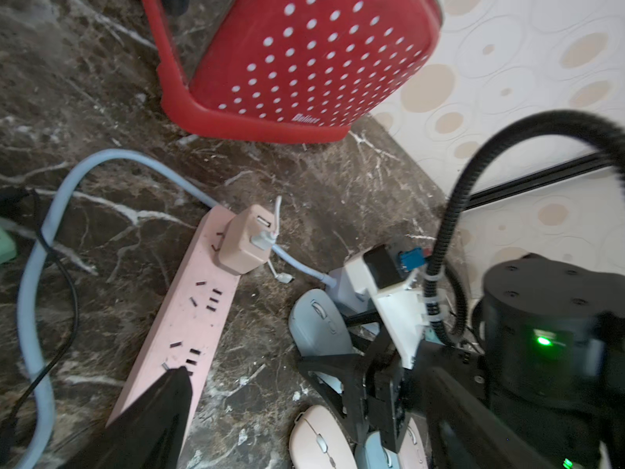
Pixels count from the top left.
(1) Between point <591, 321> and point <565, 272>, which is nearer the lens? Answer in a sentence.
Solution: Out of point <565, 272> and point <591, 321>, closest to the camera is point <591, 321>.
(2) Depth check: which is nearer the camera, the pink power strip seen at <191, 312> or point <288, 137>? Answer in a sentence. (Use "not visible" if it's out of view.)
Solution: Of the two, the pink power strip seen at <191, 312> and point <288, 137>, the one nearest the camera is the pink power strip seen at <191, 312>.
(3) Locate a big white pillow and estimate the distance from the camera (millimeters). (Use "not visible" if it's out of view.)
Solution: not visible
(4) Tell me the distance from the viewpoint to point <70, 398>. Give it in millimeters. Answer in a sentence.
Solution: Relative to the camera, point <70, 398> sits at a depth of 153 millimeters.
